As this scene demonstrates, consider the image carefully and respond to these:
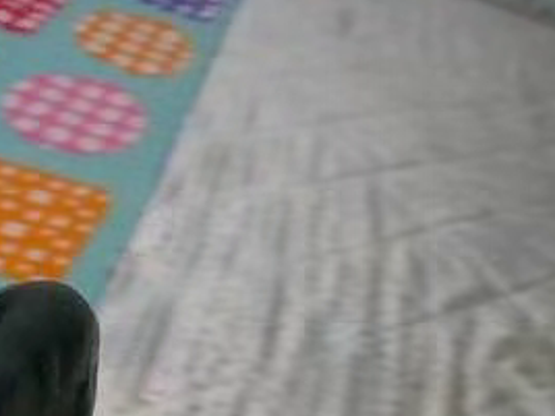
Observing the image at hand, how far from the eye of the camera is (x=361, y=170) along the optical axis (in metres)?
0.843

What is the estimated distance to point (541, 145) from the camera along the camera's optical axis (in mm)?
1013

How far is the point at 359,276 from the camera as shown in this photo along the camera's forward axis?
0.704 metres

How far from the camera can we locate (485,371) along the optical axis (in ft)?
2.135

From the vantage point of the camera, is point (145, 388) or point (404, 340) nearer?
point (145, 388)

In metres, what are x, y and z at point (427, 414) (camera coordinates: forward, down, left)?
(0.595, 0.149, -0.109)

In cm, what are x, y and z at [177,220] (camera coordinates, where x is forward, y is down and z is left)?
(70.1, 1.1, 8.1)

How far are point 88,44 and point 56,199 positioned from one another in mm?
265

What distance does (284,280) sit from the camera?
26.56 inches

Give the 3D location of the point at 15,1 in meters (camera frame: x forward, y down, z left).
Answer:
(0.917, -0.215, 0.272)

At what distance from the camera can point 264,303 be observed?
644mm

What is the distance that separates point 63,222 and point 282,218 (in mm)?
188

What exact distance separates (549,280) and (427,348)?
0.194m

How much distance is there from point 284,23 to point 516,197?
380 mm

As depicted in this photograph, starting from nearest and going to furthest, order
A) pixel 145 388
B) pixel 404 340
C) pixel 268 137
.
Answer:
pixel 145 388
pixel 404 340
pixel 268 137

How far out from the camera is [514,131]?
1023mm

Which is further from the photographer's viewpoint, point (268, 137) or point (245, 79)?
point (245, 79)

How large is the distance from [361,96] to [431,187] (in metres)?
0.171

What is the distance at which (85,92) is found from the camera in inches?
32.36

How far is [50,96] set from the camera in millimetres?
799

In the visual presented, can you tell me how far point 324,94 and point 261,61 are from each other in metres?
0.083

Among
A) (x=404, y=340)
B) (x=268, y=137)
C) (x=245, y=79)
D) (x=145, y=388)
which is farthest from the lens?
(x=245, y=79)

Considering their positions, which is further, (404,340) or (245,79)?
(245,79)
